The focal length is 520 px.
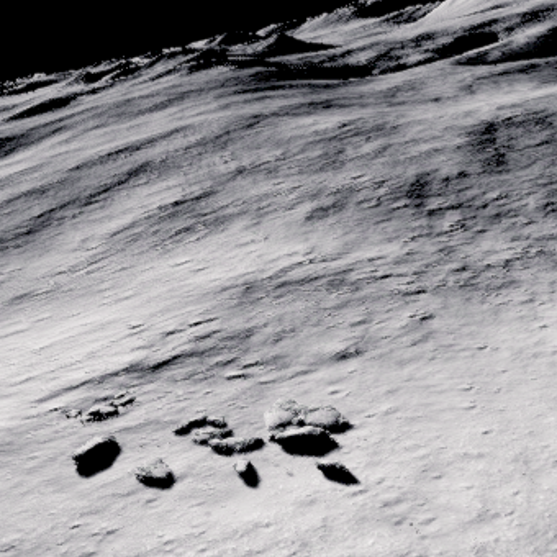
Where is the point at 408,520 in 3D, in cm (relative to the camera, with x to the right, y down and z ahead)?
(248, 467, 1037)

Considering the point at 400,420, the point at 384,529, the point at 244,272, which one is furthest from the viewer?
the point at 244,272

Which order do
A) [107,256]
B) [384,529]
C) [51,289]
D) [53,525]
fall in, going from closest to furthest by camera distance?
[384,529]
[53,525]
[51,289]
[107,256]

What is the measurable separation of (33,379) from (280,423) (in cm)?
1209

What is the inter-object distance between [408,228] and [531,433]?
2270 cm

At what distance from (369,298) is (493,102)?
193 ft

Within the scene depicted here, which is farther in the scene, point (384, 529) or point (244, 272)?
point (244, 272)

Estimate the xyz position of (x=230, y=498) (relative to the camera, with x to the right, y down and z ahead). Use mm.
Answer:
(-1113, 4911, 11661)

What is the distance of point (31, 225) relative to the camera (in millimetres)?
59515

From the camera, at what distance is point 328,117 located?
265 ft

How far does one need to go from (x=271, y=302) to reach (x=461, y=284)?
882 centimetres

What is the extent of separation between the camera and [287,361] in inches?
767

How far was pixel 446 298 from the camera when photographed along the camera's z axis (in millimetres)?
23321

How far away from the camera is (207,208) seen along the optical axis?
48843mm

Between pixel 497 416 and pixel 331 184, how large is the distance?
3506 centimetres

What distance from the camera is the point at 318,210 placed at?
41184 millimetres

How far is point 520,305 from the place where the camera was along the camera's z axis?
72.6 feet

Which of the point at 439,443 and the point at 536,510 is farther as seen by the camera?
the point at 439,443

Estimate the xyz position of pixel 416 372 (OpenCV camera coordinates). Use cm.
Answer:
(443, 305, 1744)

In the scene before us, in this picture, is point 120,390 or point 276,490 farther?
point 120,390

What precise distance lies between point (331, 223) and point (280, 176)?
55.5ft

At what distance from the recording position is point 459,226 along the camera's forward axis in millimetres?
34002

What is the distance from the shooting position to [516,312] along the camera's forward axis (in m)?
21.5
